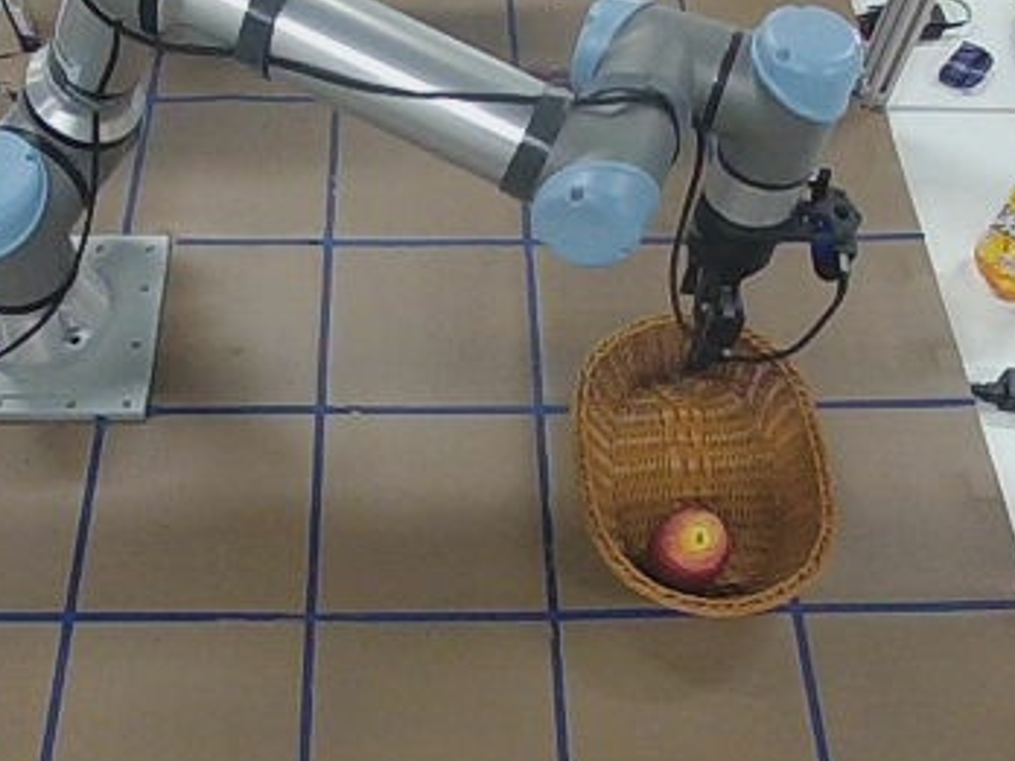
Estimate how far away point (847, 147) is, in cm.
136.5
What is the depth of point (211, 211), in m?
1.320
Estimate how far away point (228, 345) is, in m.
1.225
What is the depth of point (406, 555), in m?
1.096
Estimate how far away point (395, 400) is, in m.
1.186
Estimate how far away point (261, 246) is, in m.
1.297
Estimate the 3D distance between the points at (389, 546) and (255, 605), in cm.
14.7
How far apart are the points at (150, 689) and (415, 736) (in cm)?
25.8
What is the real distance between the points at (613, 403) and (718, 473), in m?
0.131
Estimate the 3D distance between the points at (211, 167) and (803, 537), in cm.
83.4
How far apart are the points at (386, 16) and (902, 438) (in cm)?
74.9
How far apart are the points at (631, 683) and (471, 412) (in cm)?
34.1
